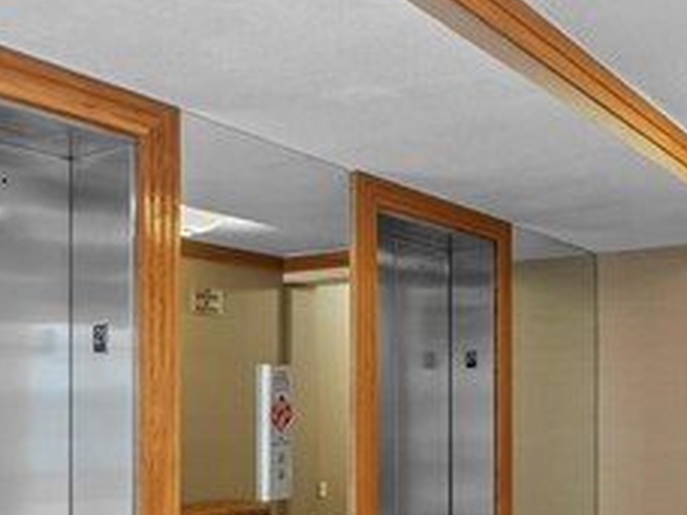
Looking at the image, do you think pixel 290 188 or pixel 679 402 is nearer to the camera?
pixel 290 188

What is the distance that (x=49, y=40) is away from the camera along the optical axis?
3074 mm

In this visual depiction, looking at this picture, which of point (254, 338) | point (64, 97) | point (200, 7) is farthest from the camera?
point (254, 338)

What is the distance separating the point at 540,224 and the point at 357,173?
181 centimetres

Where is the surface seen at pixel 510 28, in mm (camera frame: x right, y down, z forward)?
(551, -722, 3104)

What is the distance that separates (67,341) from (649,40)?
241cm

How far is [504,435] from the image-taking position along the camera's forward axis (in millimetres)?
5635

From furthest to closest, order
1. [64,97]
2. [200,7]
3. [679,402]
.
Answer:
1. [679,402]
2. [64,97]
3. [200,7]

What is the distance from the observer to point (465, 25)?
9.59 ft

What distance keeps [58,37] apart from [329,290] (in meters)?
1.97

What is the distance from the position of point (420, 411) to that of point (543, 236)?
1699 mm

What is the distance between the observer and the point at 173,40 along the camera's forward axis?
3036mm

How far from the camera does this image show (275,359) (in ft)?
14.3

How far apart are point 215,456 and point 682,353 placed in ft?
13.1

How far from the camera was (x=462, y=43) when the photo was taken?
2979 millimetres

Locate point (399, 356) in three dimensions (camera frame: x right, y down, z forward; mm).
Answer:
(330, 584, 5272)

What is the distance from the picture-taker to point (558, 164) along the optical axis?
441 cm

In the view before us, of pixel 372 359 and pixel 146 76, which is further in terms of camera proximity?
pixel 372 359

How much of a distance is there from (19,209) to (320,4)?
4.78 ft

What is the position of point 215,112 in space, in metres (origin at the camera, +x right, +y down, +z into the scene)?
(-0.49, -0.54, 3.76)

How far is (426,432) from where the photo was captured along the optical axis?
5404mm

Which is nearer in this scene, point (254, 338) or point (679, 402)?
point (254, 338)

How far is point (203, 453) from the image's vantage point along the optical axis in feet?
12.4
